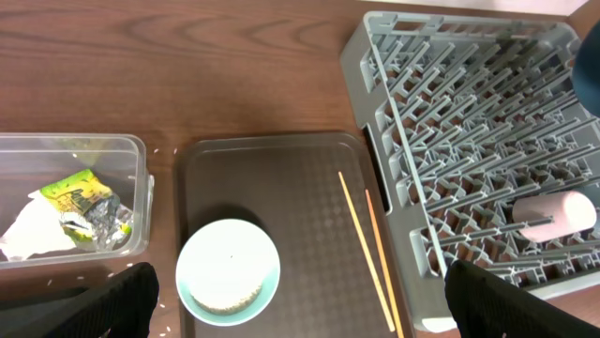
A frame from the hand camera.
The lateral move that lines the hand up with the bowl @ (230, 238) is 92 mm to the left.
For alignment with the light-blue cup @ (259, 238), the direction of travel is left.
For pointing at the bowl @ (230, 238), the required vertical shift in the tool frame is down.
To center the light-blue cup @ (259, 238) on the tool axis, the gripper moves 54 mm to the left and 176 mm down.
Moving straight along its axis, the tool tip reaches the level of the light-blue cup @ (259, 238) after 236 mm.
